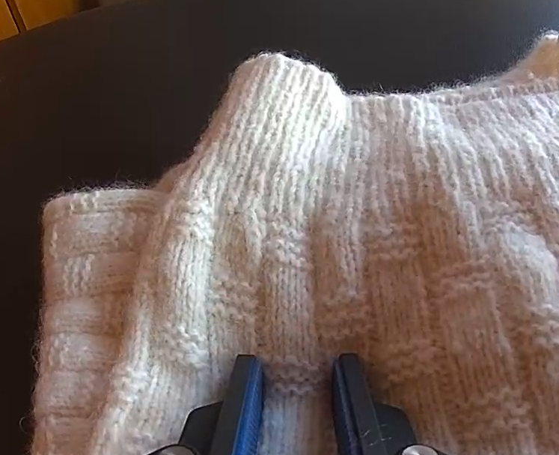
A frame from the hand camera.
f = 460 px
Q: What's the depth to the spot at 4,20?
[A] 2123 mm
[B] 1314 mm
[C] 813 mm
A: C
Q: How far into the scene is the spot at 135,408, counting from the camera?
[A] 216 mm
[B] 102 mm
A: B
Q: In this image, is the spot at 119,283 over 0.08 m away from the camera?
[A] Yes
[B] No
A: A
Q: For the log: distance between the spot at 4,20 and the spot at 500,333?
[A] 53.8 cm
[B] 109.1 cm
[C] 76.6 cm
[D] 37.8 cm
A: B
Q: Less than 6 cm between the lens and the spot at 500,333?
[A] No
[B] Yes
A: A
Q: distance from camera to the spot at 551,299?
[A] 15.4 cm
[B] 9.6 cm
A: B
